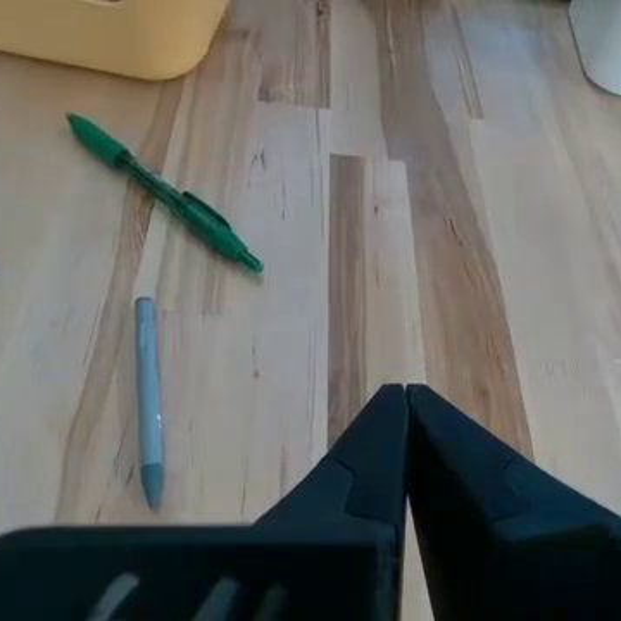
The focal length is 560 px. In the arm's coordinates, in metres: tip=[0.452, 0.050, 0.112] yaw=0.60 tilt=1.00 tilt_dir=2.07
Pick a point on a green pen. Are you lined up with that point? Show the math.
Green pen: at (206, 223)
Where the gripper would land, going straight down: (340, 549)
Error right in the image ≈ -0.070 m
Error up in the image ≈ 0.141 m
Image right, in the arm's axes = (cos(yaw), sin(yaw)) = (cos(0.60), sin(0.60)) = (0.825, 0.565)
Image up, in the arm's axes = (-sin(yaw), cos(yaw)) = (-0.565, 0.825)
Move = error right · image right + error up · image up = -0.070 · (0.825, 0.565) + 0.141 · (-0.565, 0.825) = (-0.137, 0.077) m
New position = tip + move = (0.452, 0.050) + (-0.137, 0.077) = (0.315, 0.127) m
Distance to move = √((-0.137)² + 0.077²) = 0.157 m
Lined up (within 0.02 m)? 0.157 ≥ 0.02, so no
